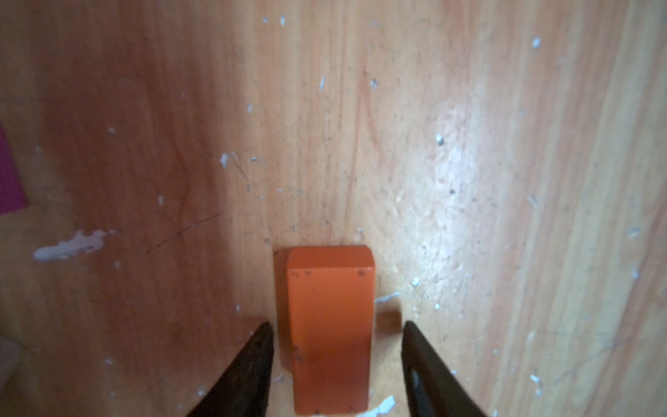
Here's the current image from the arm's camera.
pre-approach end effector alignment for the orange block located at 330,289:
Left: 2 mm / up: 29 mm.
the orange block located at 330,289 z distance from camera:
78 mm.
